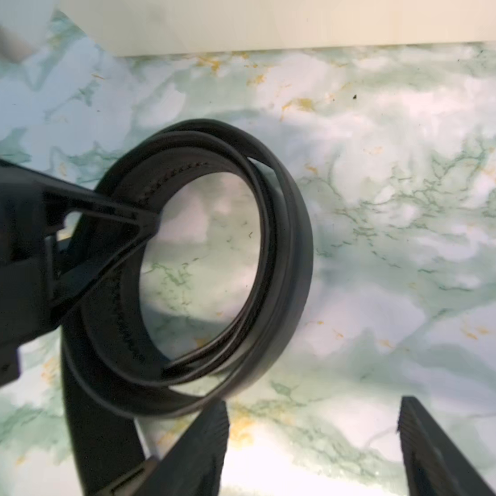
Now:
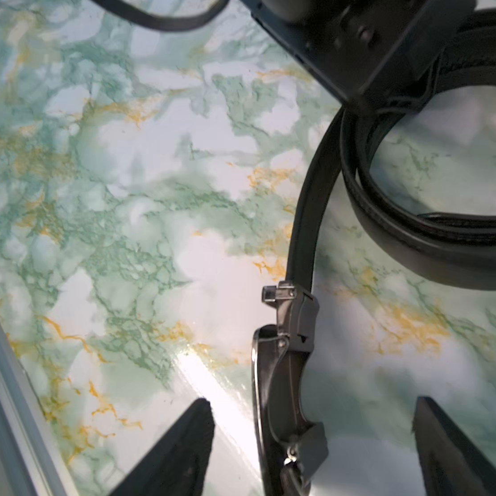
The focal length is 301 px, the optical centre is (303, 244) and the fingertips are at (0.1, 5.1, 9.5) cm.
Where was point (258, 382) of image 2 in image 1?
out of view
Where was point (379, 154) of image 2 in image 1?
[142, 289]
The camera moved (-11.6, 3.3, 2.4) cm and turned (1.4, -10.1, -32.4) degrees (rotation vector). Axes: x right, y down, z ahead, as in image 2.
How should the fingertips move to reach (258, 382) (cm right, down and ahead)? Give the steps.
Same point in image 1: out of view, so can't triangulate
Depth ≈ 11.7 cm
Right of the camera ≈ -1.7 cm
Down from the camera ≈ 5.0 cm
From the fingertips = (right, down, depth) − fingertips = (-1.7, 5.0, 11.7) − (0.1, 5.1, 9.5) = (-1.8, -0.1, 2.2) cm
If I closed now, would that point be between the fingertips? no
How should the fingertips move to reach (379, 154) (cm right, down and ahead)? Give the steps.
Same point in image 1: (142, 289)
Lens distortion: small
Without the rotation = (142, 289) rotated by (-1.4, 10.1, 32.4) degrees = (202, 220)
Disparity in x = 202 − 379 = -177 px
Pixels from centre = 202 − 303 = -101 px
Depth = (focal length × move right − pixels from centre × move ahead) ÷ disparity = (301 × (-11.6) − (-101) × 2.4) ÷ (-177) = (-3491.6 − (-242.4)) ÷ (-177) = -3249.2 ÷ (-177) = 18.4 cm
Right of the camera ≈ 4.7 cm
Down from the camera ≈ -5.1 cm
From the fingertips = (right, down, depth) − fingertips = (4.7, -5.1, 18.4) − (0.1, 5.1, 9.5) = (4.6, -10.2, 8.9) cm
If I closed now, would that point be between the fingertips? no
